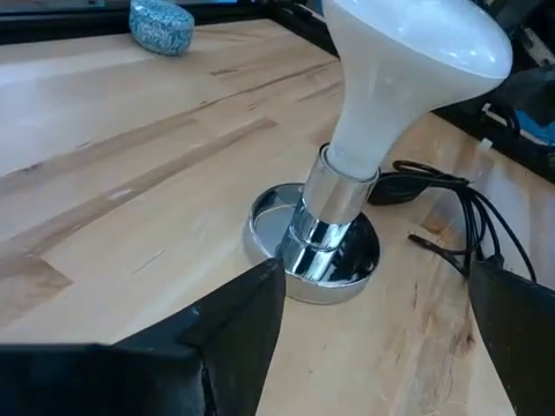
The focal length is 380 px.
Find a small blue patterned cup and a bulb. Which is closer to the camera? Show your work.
Small blue patterned cup: pixel (161, 23), depth ≈ 38.3 cm
Bulb: pixel (423, 47), depth ≈ 14.3 cm
Compare the depths: 14.3 < 38.3
Closer to the camera: bulb
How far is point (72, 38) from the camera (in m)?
0.365
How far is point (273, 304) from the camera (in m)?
0.095
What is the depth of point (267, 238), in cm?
25.0
